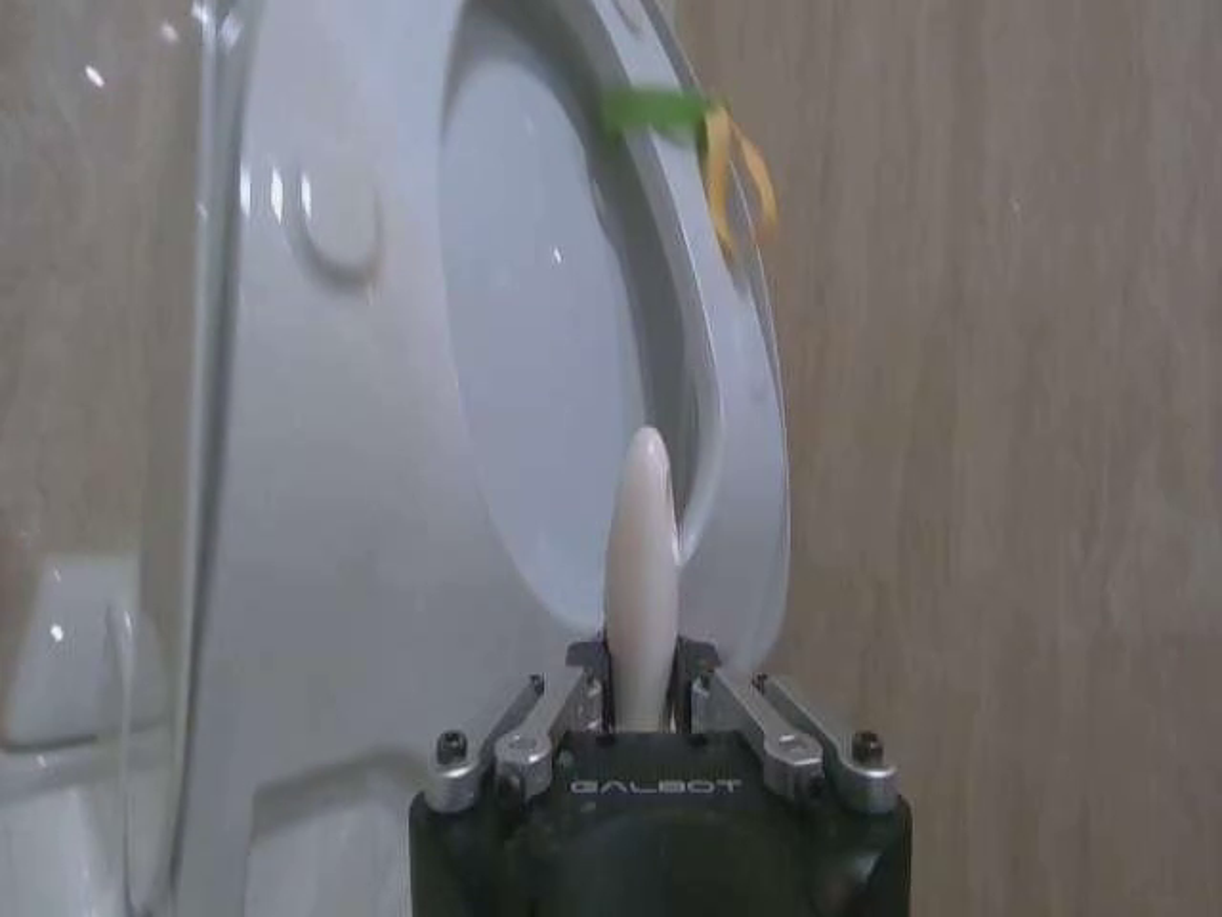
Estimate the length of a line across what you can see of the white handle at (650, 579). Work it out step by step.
Real span ≈ 2.2 cm
Endpoints: (607, 578), (679, 580)
Apparent span = sqrt((679 - 607)^2 + (580 - 578)^2) = 72 px
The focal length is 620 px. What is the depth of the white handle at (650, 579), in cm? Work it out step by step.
Depth = focal length * real span / apparent span = 620 * 2.2 / 72 = 18.9 cm
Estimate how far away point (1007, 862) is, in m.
0.650
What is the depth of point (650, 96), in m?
0.442
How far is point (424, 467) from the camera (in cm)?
24.3
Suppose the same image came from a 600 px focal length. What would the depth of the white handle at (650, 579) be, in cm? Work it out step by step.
Depth = focal length * real span / apparent span = 600 * 2.2 / 72 = 18.3 cm
